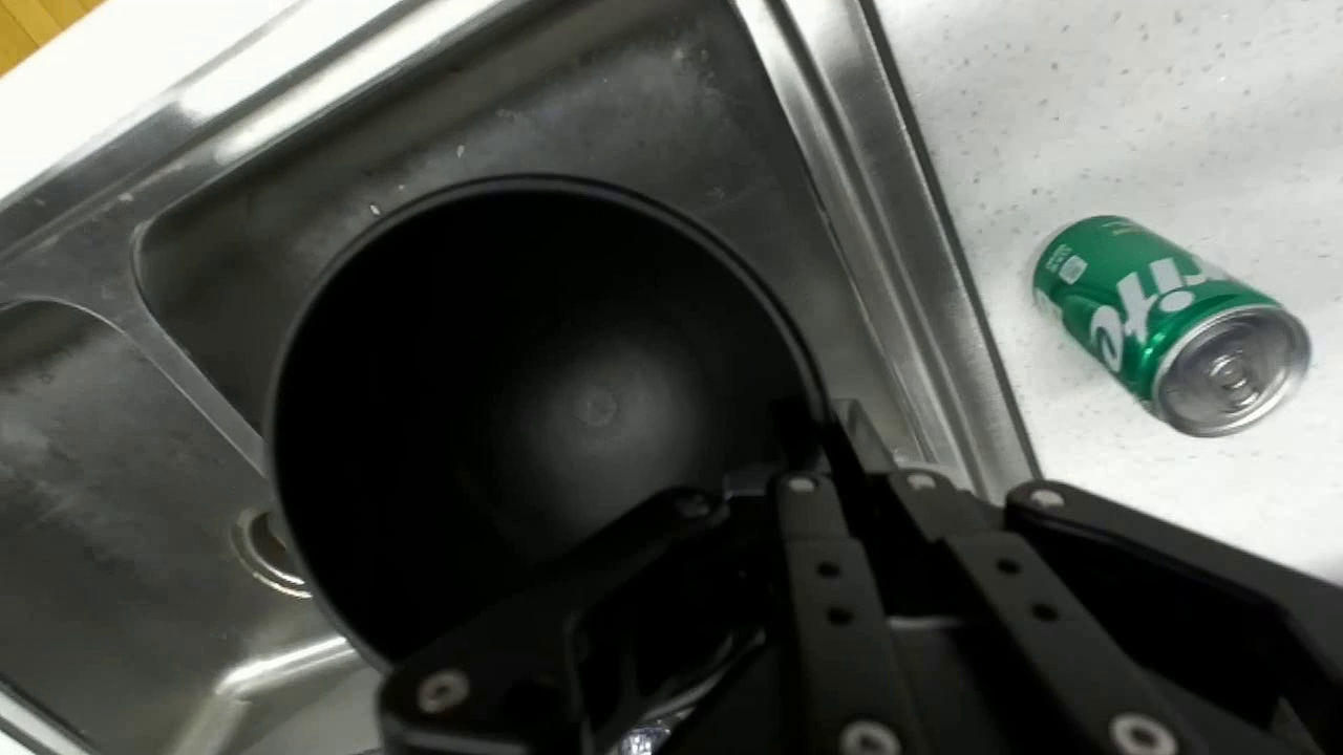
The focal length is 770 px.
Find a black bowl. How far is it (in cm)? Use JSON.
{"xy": [548, 360], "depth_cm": 21.7}
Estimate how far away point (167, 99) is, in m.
0.35
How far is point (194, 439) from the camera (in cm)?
63.2
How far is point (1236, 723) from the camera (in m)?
0.08
